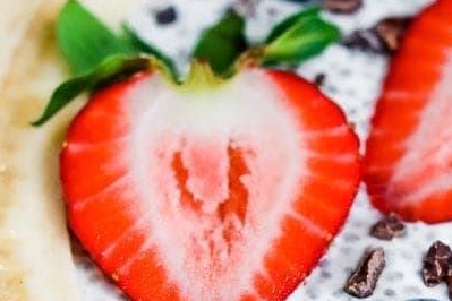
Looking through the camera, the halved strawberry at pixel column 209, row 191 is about 27.0 centimetres away.
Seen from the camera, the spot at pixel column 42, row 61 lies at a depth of 28.9 centimetres.
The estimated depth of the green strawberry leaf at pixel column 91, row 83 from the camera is 28.2 centimetres.
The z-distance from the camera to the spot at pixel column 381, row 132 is 28.5 centimetres.
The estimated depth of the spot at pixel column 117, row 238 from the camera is 26.7 centimetres.
